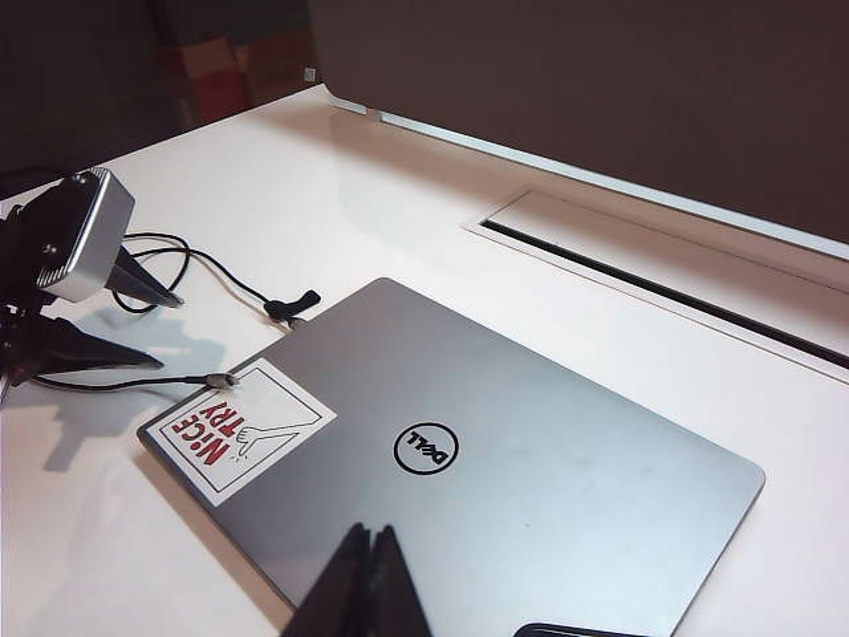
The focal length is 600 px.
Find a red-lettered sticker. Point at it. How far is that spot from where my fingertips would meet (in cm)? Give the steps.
Where the fingertips would meet: pixel (375, 551), depth ≈ 9.6 cm
Red-lettered sticker: pixel (240, 425), depth ≈ 39.7 cm
Ahead = object depth - fingertip depth = 39.7 - 9.6 = 30.1 cm
Right of the fingertips ≈ -11.7 cm
Down from the fingertips ≈ 3.4 cm
Straight-line distance = sqrt(ahead^2 + right^2 + down^2) = sqrt(30.1^2 + (-11.7)^2 + 3.4^2) = 32.5 cm
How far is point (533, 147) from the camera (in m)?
0.69
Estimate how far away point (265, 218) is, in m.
0.66
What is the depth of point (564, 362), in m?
0.45
